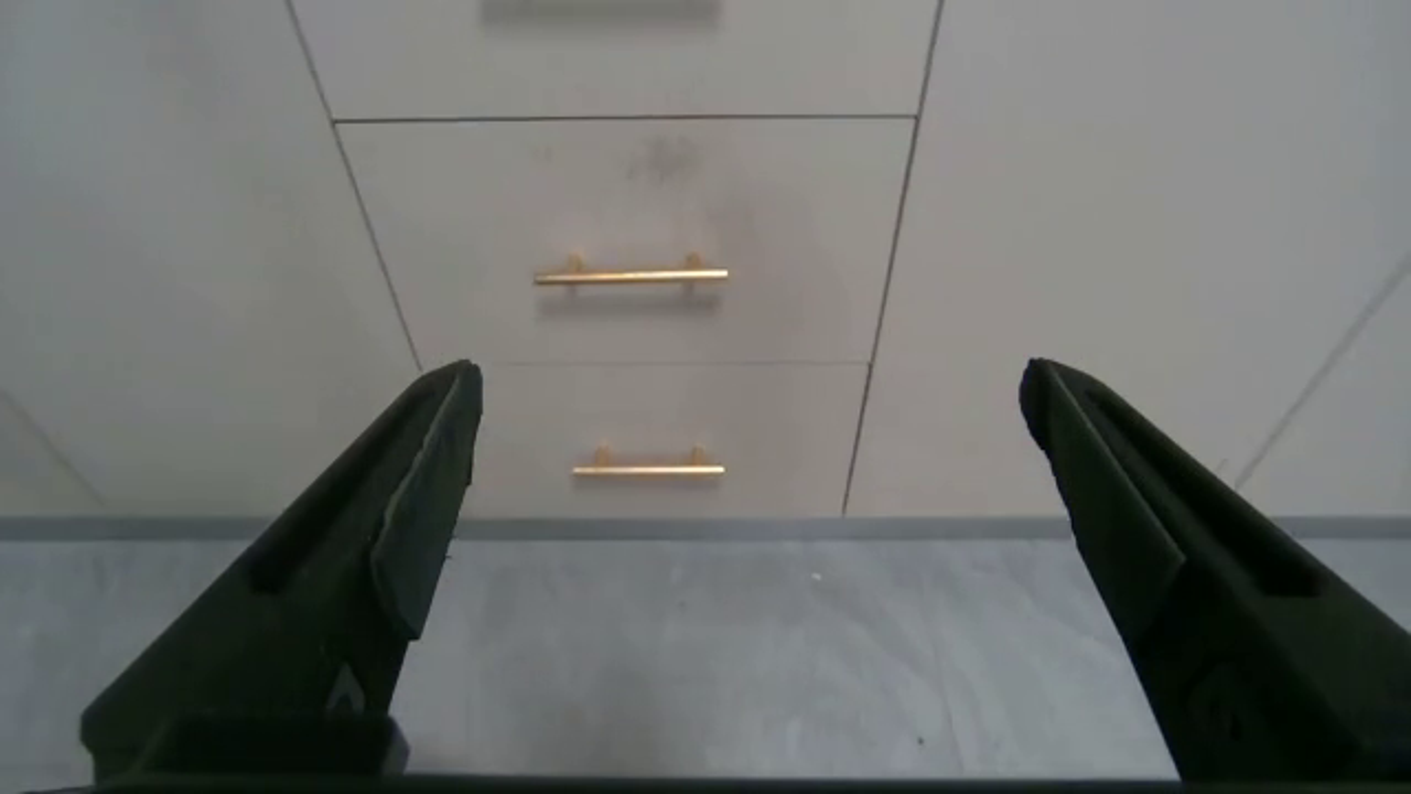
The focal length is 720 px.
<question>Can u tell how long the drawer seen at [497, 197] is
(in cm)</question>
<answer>41.6</answer>
